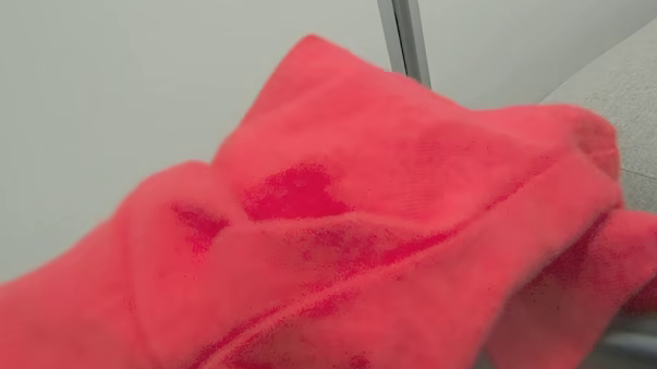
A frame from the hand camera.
What's the depth to pixel (64, 107)? (in meters) Answer: 0.530
If I'm looking through this camera, how far away is pixel (567, 211)? (in meters) Answer: 0.077
Find out if pixel (595, 26) is farther than 0.5 m from the camera
(yes/no) Answer: Yes.
Give me the range from the camera to pixel (183, 90). (in meters) Answer: 0.591
Can you tell how far pixel (46, 184) is from the camera? (in meters) Answer: 0.542
Along the viewing direction, how far away is pixel (481, 73)? (in meters) Answer: 0.870
What's the camera's distance to pixel (222, 19)? (in meters) Answer: 0.589
